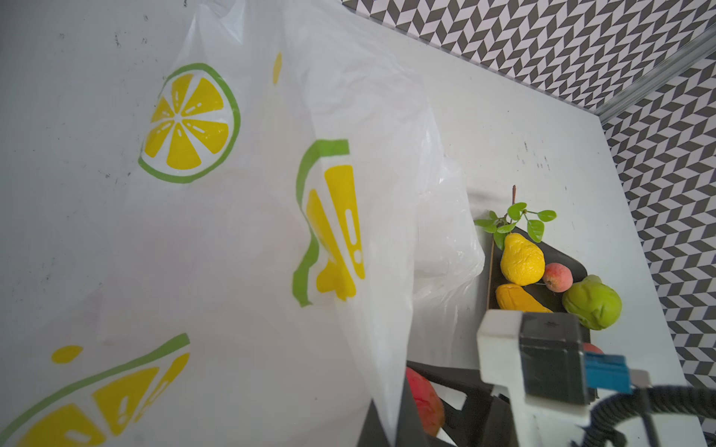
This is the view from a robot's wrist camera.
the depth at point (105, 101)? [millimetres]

about 248mm

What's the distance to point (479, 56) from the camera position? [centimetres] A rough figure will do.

about 52cm

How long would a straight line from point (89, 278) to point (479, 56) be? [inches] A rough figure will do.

about 26in

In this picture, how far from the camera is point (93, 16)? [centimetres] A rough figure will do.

about 27cm

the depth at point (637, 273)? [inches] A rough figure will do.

about 21in

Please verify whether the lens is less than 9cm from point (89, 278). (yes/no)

no

